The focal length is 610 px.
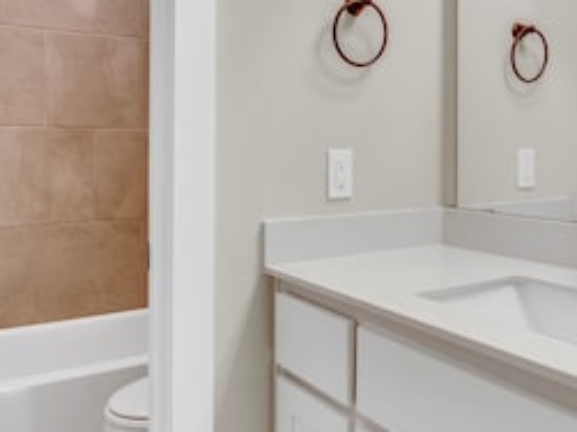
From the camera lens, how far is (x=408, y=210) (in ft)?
5.30

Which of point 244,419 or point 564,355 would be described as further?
point 244,419

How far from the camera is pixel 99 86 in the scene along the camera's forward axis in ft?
9.24

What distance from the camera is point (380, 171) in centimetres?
156

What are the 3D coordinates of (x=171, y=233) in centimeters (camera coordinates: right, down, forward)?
(-24, 3, 129)

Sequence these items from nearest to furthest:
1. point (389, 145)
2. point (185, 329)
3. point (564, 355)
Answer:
point (564, 355) → point (185, 329) → point (389, 145)

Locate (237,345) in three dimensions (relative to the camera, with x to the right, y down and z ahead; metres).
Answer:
(-0.11, 0.28, 1.42)

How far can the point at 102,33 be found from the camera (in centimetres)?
279

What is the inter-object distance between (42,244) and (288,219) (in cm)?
172

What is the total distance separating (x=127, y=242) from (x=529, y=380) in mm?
2398

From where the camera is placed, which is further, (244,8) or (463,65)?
(463,65)

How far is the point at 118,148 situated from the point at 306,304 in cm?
188

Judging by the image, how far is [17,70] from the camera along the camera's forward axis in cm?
262

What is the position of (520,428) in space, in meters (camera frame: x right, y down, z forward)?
(0.32, 0.28, 0.85)

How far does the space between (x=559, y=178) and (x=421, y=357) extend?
0.68 meters

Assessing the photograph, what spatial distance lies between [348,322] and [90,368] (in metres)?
1.51

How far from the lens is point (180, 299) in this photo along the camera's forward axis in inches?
51.8

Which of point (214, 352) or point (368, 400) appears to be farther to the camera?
point (214, 352)

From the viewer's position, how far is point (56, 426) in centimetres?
230

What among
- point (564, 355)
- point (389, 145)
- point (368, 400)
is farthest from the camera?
point (389, 145)

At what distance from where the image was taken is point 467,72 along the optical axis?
159 cm

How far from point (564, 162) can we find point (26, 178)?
2.19 meters

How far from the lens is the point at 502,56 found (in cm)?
152
